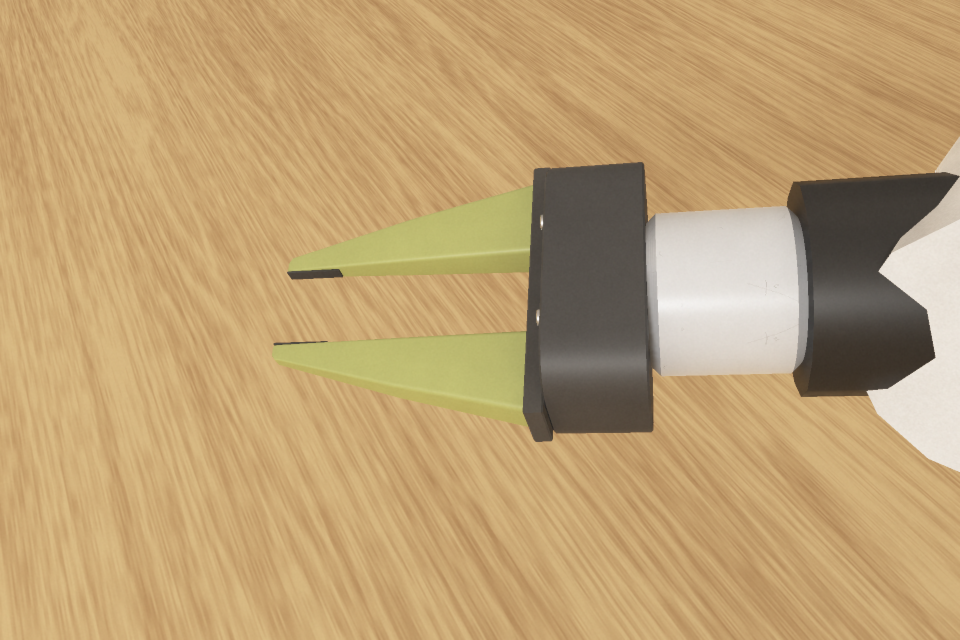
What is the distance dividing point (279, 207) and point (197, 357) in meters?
0.165

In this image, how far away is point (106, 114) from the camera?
0.762m

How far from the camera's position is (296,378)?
0.514 metres

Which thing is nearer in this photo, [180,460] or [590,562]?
[590,562]

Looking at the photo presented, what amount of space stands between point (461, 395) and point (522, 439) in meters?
0.208

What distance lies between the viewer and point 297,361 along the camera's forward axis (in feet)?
0.985

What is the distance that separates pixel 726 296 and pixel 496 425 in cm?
24.4

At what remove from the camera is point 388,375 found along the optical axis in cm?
28.8

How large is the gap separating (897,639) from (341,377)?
0.271 m

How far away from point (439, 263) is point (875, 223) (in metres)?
0.135

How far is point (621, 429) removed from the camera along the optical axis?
28.0cm

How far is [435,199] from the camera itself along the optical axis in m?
0.668

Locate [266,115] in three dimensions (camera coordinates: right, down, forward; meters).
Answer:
(-0.179, -0.171, 0.768)

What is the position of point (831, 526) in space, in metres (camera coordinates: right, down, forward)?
(0.169, 0.099, 0.441)

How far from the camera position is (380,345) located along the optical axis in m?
0.295

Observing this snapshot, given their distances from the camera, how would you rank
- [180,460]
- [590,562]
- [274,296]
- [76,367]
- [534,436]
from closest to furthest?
[534,436]
[590,562]
[180,460]
[76,367]
[274,296]

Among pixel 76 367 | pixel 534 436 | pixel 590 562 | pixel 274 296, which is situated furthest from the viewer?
pixel 274 296

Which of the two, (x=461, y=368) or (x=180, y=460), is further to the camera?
(x=180, y=460)

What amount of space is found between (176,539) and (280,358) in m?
0.169

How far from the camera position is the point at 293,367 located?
304mm

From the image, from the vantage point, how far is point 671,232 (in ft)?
0.887

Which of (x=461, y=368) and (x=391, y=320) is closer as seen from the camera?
(x=461, y=368)

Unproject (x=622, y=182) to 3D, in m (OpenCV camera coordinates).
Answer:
(0.044, -0.042, 0.281)
